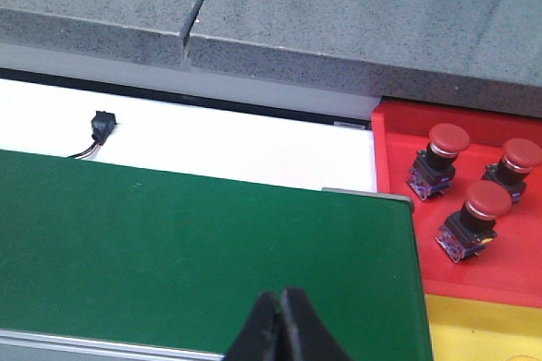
Which side border of the image, right or left, has more space between it and the red button seen at (x=523, y=152)?
Left
Is a right pan the correct fix for the red tray seen at (x=526, y=267) being off-centre?
Yes
Which side edge, right or left, would the red tray seen at (x=526, y=267) leave the frame through if it took the longest horizontal path out?
Left
